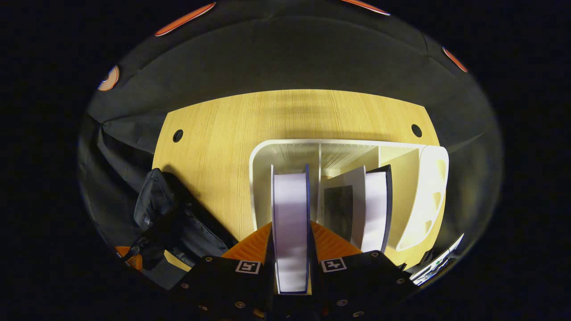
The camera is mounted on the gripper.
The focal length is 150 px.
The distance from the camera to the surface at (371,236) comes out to 101mm.
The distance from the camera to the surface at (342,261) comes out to 64mm.
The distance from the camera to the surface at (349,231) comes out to 131mm.
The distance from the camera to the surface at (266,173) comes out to 220mm.
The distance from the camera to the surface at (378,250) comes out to 64mm.
